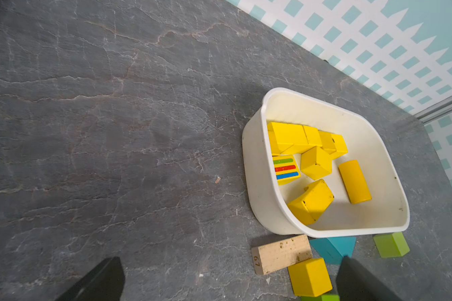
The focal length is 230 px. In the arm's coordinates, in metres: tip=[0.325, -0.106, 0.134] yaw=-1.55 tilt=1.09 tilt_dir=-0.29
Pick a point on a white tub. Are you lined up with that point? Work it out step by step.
White tub: pixel (380, 215)
Where the gripper would land if lowered vertically: (153, 279)
Offset right in the picture ≈ 0.303 m
Offset up in the picture ≈ 0.077 m
Picture right, in the arm's axes = (cos(yaw), sin(yaw)) = (cos(-1.55), sin(-1.55)) = (0.021, -1.000)
Picture up, in the arm's axes = (-sin(yaw), cos(yaw)) = (1.000, 0.021)
Move = offset right × picture right + offset up × picture up = 0.303 × (0.021, -1.000) + 0.077 × (1.000, 0.021) = (0.083, -0.301) m
New position = tip + move = (0.325, -0.106) + (0.083, -0.301) = (0.408, -0.407) m
Length of the move = √(0.083² + (-0.301)²) = 0.312 m
Lined up (within 0.02 m)? 0.312 ≥ 0.02, so no
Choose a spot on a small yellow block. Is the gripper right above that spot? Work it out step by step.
Small yellow block: pixel (309, 272)
Where the gripper would land if lowered vertically: (153, 279)
Offset right in the picture ≈ 0.149 m
Offset up in the picture ≈ 0.006 m
Picture right, in the arm's axes = (cos(yaw), sin(yaw)) = (cos(-1.55), sin(-1.55)) = (0.021, -1.000)
Picture up, in the arm's axes = (-sin(yaw), cos(yaw)) = (1.000, 0.021)
Move = offset right × picture right + offset up × picture up = 0.149 × (0.021, -1.000) + 0.006 × (1.000, 0.021) = (0.009, -0.149) m
New position = tip + move = (0.325, -0.106) + (0.009, -0.149) = (0.334, -0.255) m
Length of the move = √(0.009² + (-0.149)²) = 0.149 m
Lined up (within 0.02 m)? 0.149 ≥ 0.02, so no
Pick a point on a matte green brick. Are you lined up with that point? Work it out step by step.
Matte green brick: pixel (391, 244)
Where the gripper would land if lowered vertically: (153, 279)
Offset right in the picture ≈ 0.333 m
Offset up in the picture ≈ 0.043 m
Picture right, in the arm's axes = (cos(yaw), sin(yaw)) = (cos(-1.55), sin(-1.55)) = (0.021, -1.000)
Picture up, in the arm's axes = (-sin(yaw), cos(yaw)) = (1.000, 0.021)
Move = offset right × picture right + offset up × picture up = 0.333 × (0.021, -1.000) + 0.043 × (1.000, 0.021) = (0.050, -0.332) m
New position = tip + move = (0.325, -0.106) + (0.050, -0.332) = (0.375, -0.438) m
Length of the move = √(0.050² + (-0.332)²) = 0.336 m
Lined up (within 0.02 m)? 0.336 ≥ 0.02, so no
